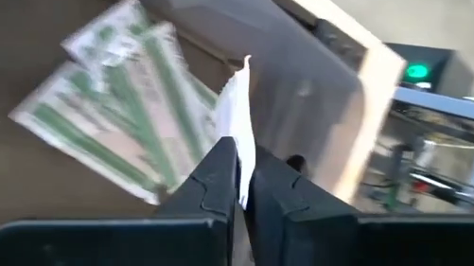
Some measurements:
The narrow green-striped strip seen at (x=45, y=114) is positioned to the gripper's left.
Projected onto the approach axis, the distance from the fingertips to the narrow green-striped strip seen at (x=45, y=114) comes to 2.8 centimetres.
